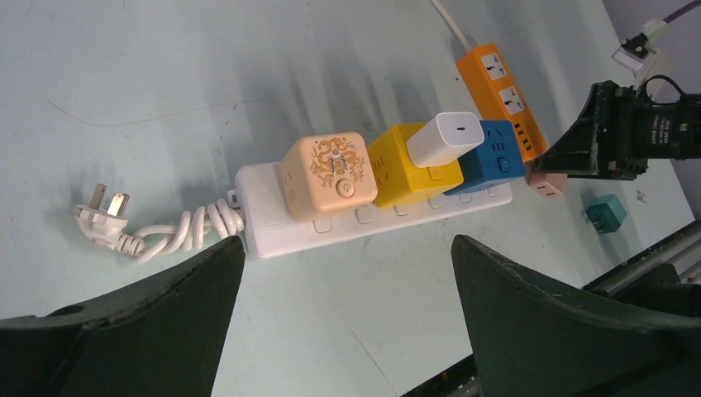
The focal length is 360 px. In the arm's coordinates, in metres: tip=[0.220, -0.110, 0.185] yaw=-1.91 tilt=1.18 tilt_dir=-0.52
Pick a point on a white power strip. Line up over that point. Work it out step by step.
White power strip: pixel (278, 236)
Spot straight below the gripper: (267, 268)
Error right in the image: about 0.002 m
Error up in the image: about 0.024 m
Image right, in the arm's axes = (cos(yaw), sin(yaw)) = (cos(-1.91), sin(-1.91)) = (-0.333, -0.943)
Image up, in the arm's axes = (-sin(yaw), cos(yaw)) = (0.943, -0.333)
Move = error right * image right + error up * image up = 0.002 * (-0.333, -0.943) + 0.024 * (0.943, -0.333) = (0.022, -0.010) m
New position = tip + move = (0.220, -0.110) + (0.022, -0.010) = (0.242, -0.120) m
Distance to move = sqrt(0.022^2 + (-0.010)^2) = 0.024 m
Lined up before moving (within 0.02 m)? 0.024 >= 0.02, so no
